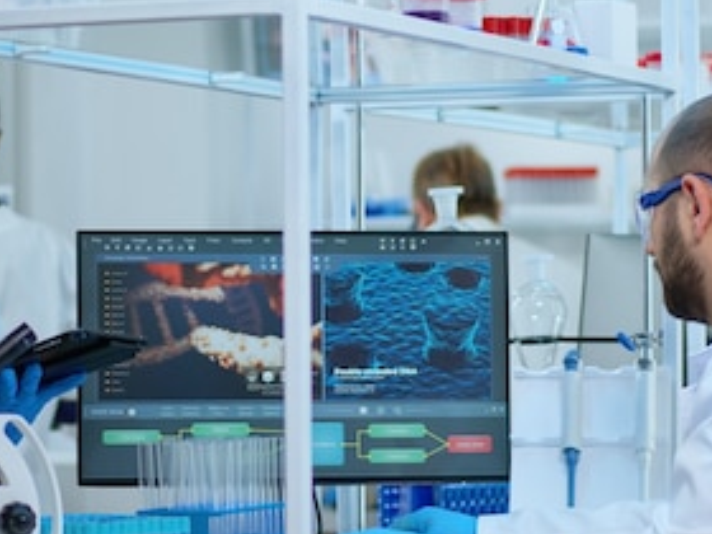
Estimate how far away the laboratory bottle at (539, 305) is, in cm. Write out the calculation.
Opposite edges: (539, 254), (539, 371)
Physical span ≈ 15.9 cm
Span in the image = 371 - 254 = 117 px
Focal length ≈ 2310 px
Depth = focal length · physical span / span in the image = 2310 · 15.9 / 117 = 313.9 cm
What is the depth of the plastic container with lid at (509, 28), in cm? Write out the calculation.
Opposite edges: (482, 21), (531, 28)
Physical span ≈ 6.3 cm
Span in the image = √((531 - 482)² + (28 - 21)²) = 49 px
Depth = focal length · physical span / span in the image = 2310 · 6.3 / 49 = 297.0 cm
